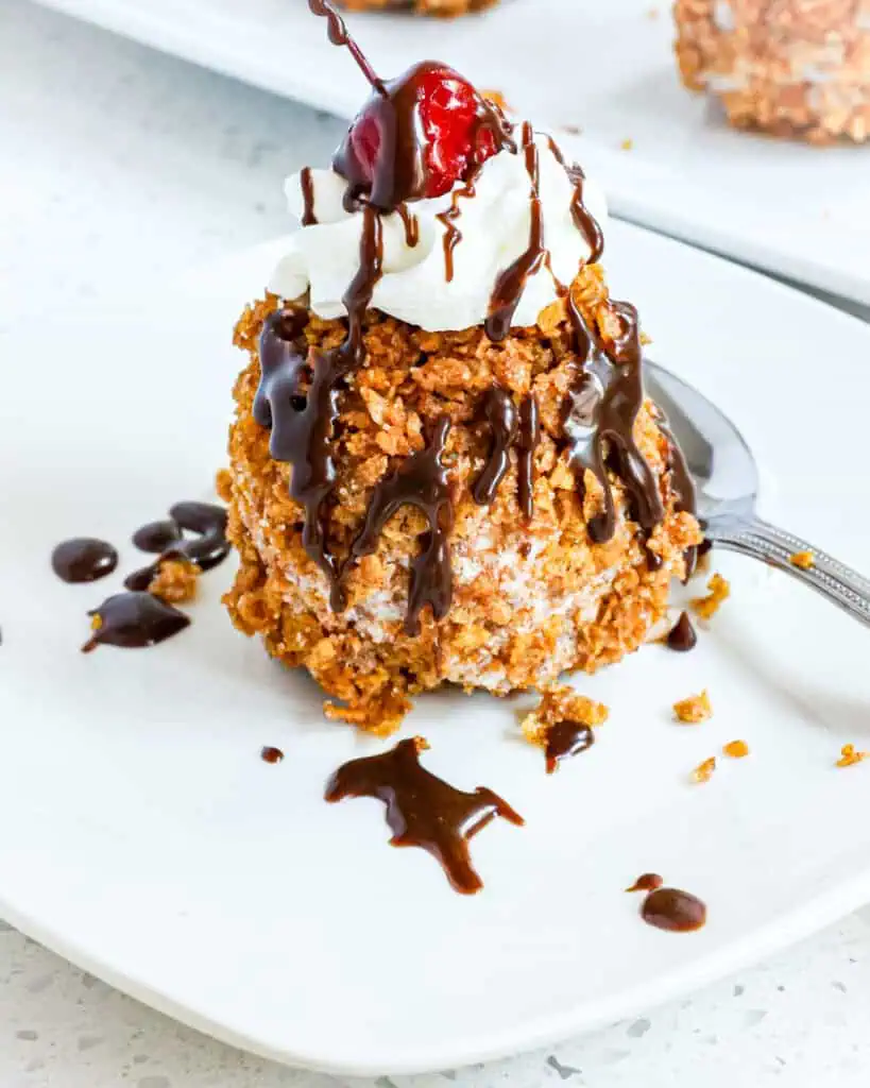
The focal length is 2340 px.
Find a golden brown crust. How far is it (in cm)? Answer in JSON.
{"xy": [492, 547], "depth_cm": 36.6}
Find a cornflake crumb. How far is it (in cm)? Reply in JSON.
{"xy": [561, 712], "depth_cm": 38.0}
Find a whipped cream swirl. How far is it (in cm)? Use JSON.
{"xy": [425, 258], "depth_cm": 35.4}
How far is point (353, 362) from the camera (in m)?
0.36
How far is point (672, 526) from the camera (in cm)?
38.6
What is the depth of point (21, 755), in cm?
37.2
